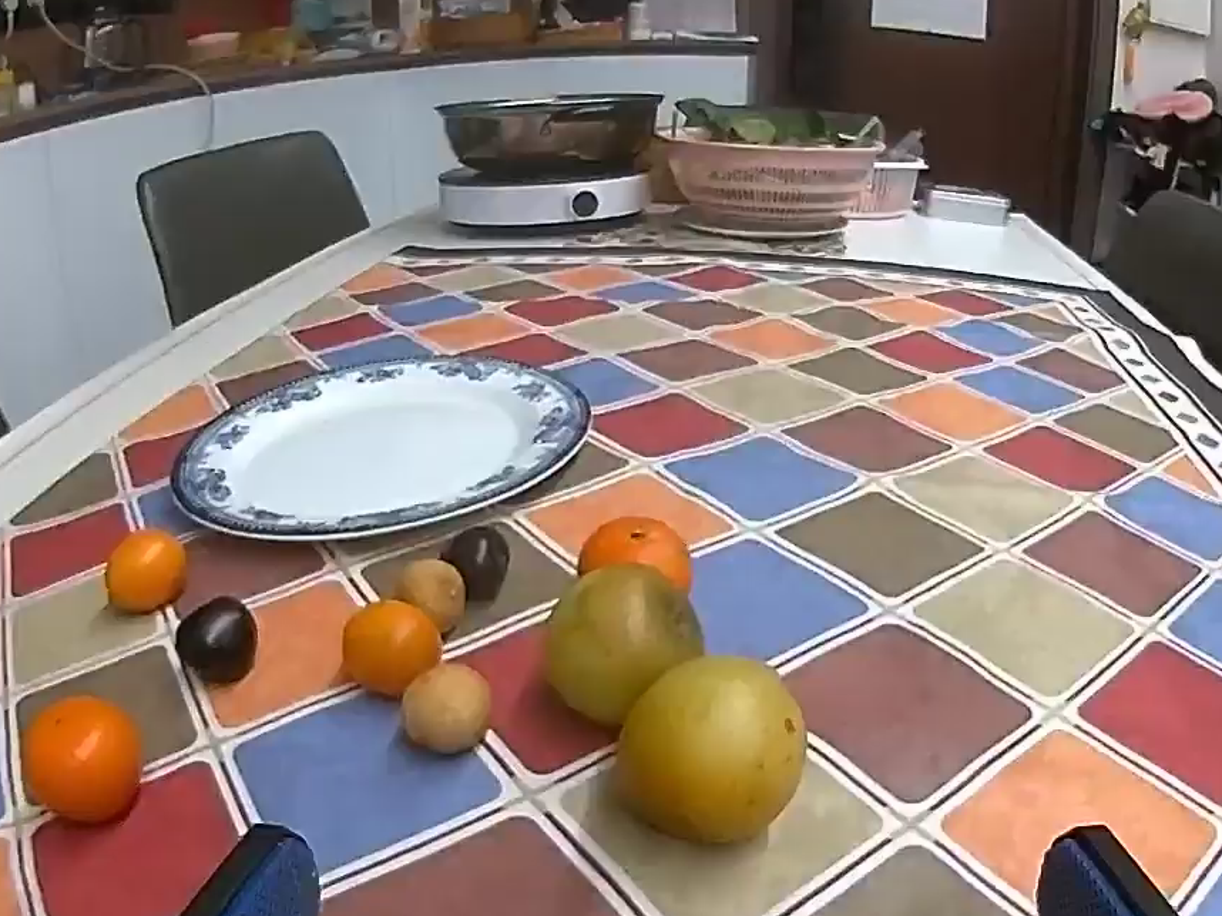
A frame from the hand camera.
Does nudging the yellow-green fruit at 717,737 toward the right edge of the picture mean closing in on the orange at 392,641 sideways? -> No.
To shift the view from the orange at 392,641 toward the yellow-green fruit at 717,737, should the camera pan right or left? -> Right.
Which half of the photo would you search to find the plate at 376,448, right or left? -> Left.
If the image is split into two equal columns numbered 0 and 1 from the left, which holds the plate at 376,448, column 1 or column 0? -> Column 0.
